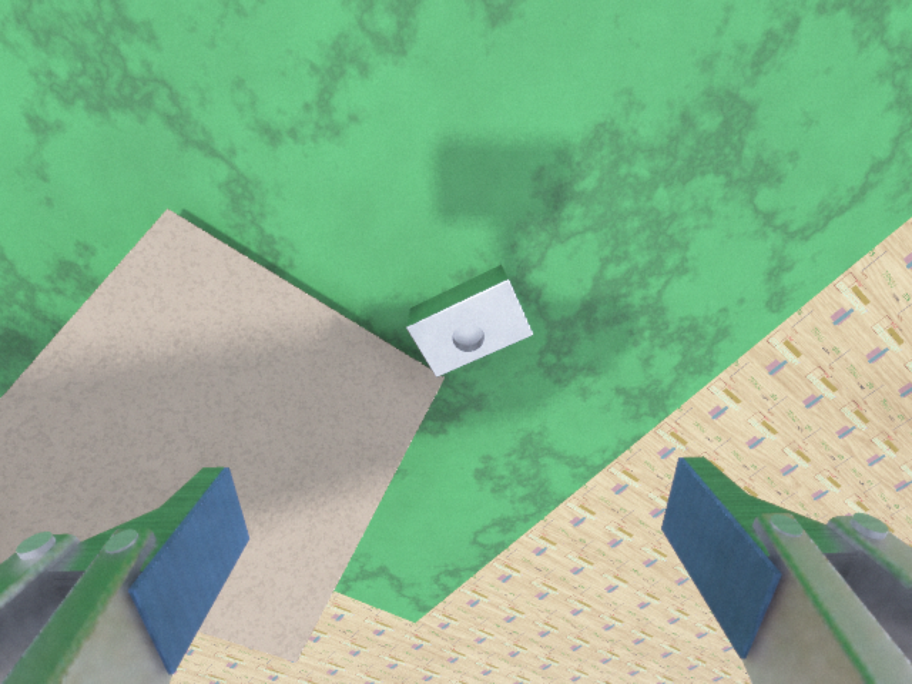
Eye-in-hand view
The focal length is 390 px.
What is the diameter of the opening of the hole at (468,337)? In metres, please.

0.018

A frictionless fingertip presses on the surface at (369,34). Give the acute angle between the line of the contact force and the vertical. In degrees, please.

0

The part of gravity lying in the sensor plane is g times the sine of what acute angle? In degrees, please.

27

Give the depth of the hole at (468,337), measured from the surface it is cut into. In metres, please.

0.008

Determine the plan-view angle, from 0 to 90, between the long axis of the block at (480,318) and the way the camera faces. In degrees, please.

67

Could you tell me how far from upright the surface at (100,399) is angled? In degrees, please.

51

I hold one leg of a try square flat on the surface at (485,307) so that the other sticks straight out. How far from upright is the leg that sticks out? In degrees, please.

0

